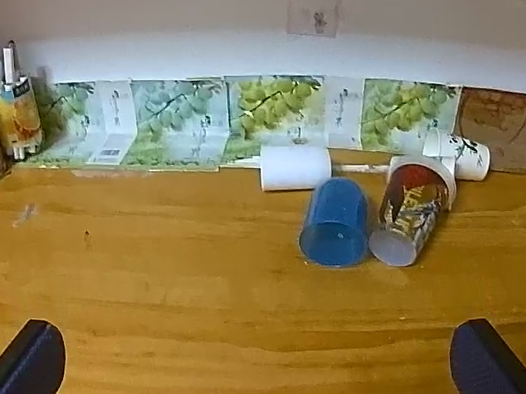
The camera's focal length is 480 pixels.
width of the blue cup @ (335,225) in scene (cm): 6.7
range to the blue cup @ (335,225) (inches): 19.0
